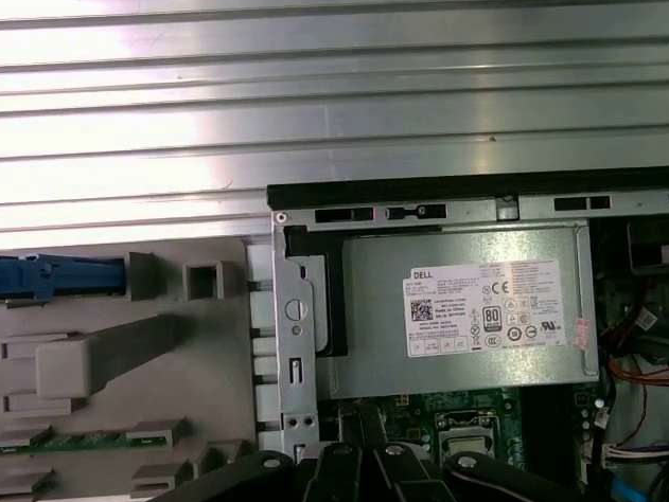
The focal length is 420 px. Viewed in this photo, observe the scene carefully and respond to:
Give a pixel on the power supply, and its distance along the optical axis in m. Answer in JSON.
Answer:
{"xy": [462, 315], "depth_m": 0.200}

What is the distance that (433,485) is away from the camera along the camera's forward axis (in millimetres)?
91

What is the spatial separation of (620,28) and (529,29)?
82 mm

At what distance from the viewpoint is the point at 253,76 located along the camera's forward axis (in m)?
0.365

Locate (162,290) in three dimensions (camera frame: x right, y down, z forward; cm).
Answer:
(-14.4, 3.3, 35.0)

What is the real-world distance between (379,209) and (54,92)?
334 mm

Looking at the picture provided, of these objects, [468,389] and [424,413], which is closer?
[468,389]

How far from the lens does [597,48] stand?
0.371 meters

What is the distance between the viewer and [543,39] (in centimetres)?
37.1

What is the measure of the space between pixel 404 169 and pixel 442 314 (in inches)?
7.54

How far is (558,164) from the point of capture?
0.366 m

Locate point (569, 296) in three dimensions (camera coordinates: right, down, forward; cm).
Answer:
(11.4, 2.2, 20.2)

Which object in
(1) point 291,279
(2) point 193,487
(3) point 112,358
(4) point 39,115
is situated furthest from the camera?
(4) point 39,115

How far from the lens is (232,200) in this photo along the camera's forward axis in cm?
36.0

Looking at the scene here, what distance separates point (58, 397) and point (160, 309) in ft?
0.468

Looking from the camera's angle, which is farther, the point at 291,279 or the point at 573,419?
the point at 573,419

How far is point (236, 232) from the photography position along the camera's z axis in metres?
0.359

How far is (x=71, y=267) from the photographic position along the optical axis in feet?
0.823
